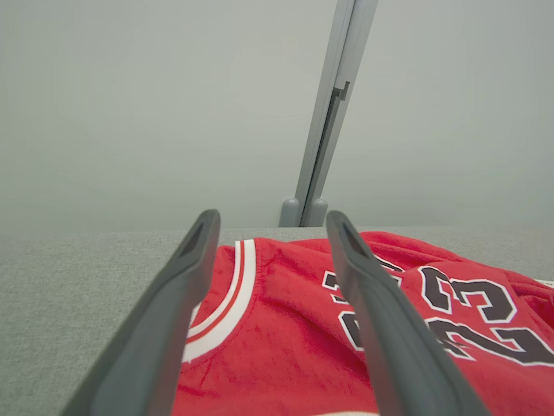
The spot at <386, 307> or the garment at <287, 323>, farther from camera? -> The garment at <287, 323>
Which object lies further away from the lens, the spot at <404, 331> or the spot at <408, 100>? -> The spot at <408, 100>
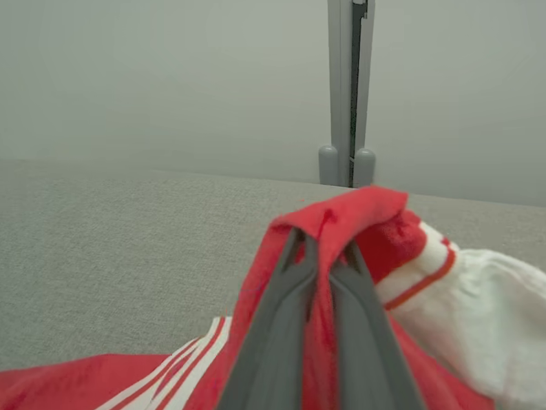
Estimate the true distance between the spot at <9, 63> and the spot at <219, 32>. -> 51.3 centimeters
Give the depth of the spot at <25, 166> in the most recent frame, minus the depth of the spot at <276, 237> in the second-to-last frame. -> 15.5 centimeters
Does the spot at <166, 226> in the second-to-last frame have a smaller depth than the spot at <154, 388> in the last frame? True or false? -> False
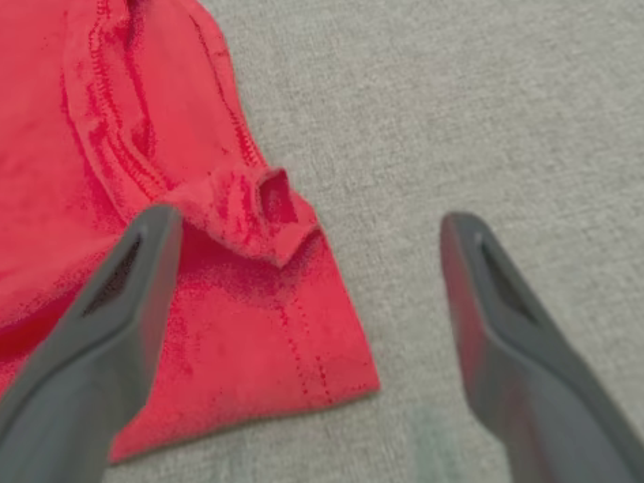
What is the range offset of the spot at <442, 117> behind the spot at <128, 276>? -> 12.4 centimeters
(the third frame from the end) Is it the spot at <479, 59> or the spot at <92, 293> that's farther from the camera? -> The spot at <479, 59>
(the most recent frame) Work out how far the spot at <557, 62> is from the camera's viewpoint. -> 22.5 centimeters
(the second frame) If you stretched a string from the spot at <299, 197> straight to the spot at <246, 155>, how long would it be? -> 37.5 centimeters
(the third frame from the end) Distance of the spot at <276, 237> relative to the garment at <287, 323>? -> 15.1 centimeters
